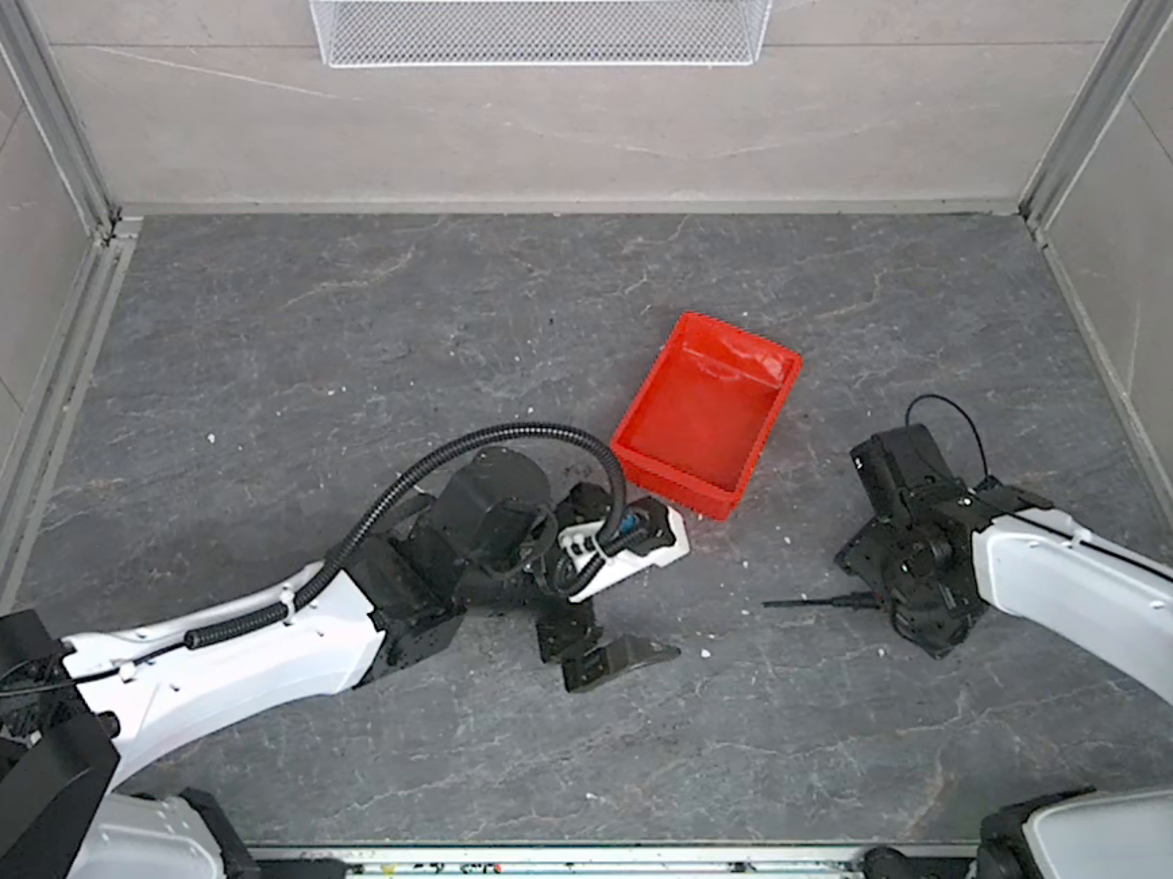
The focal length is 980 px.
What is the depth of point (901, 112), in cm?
115.9
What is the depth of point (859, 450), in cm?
78.0
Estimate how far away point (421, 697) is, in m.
0.858
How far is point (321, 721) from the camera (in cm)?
84.6
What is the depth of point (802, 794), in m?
0.808
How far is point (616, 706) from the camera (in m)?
0.852
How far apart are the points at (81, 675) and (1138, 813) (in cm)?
56.8
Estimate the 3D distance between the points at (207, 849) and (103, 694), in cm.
24.4
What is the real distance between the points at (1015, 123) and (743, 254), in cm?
35.7
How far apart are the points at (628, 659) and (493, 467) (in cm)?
17.1
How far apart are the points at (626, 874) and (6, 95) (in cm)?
98.1
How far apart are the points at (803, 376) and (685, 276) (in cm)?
18.5
